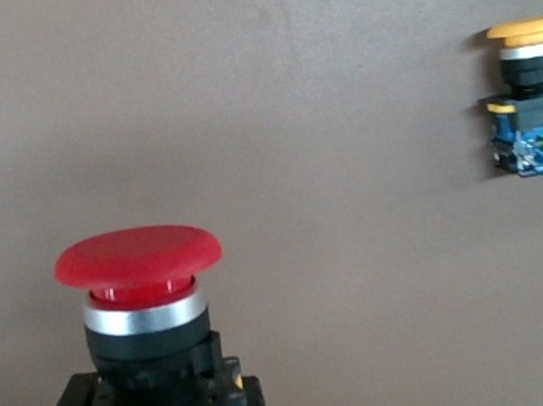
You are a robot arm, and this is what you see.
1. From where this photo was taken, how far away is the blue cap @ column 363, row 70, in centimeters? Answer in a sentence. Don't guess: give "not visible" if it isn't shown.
not visible
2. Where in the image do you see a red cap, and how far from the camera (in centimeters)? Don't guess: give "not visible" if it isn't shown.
column 139, row 256, 12.9 centimeters
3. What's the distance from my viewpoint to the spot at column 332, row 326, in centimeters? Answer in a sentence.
As far as I can tell, the spot at column 332, row 326 is 34.1 centimeters from the camera.
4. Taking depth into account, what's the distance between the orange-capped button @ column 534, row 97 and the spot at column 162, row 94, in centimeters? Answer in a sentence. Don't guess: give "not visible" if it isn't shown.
From the orange-capped button @ column 534, row 97 to the spot at column 162, row 94 it is 18.8 centimeters.
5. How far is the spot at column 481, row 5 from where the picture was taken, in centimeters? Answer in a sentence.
The z-distance from the camera to the spot at column 481, row 5 is 31.3 centimeters.
